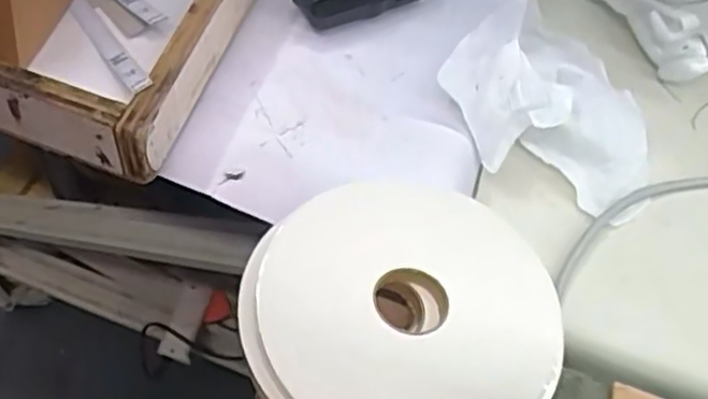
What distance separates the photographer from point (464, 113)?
1.809 feet

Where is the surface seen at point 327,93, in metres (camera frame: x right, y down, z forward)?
(-0.021, -0.080, 0.560)

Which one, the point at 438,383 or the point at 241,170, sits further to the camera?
the point at 241,170

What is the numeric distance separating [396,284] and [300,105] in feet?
0.561

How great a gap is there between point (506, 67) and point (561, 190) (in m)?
0.106

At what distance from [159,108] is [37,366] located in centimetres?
89.7

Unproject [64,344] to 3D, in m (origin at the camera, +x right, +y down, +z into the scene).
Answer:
(-0.471, 0.238, 1.173)

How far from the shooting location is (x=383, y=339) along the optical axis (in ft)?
1.336

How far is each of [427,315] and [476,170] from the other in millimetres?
162

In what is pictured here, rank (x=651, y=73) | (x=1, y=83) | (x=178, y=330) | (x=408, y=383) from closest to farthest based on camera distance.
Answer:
(x=408, y=383) < (x=1, y=83) < (x=651, y=73) < (x=178, y=330)

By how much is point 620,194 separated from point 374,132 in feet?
0.668

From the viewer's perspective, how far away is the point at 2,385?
1.180 m

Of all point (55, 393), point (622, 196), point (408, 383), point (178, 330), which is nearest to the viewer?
point (408, 383)

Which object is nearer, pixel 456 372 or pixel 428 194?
pixel 456 372

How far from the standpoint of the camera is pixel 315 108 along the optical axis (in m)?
0.549

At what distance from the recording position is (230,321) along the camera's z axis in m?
0.984

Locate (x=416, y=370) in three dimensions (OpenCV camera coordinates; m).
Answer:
(0.032, 0.090, 0.403)

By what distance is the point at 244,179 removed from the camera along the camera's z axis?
0.509 m

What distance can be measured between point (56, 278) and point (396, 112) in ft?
2.236

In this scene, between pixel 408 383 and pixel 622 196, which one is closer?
pixel 408 383

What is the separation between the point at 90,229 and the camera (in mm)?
799

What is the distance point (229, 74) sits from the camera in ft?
1.792

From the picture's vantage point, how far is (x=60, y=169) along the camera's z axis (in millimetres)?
1024
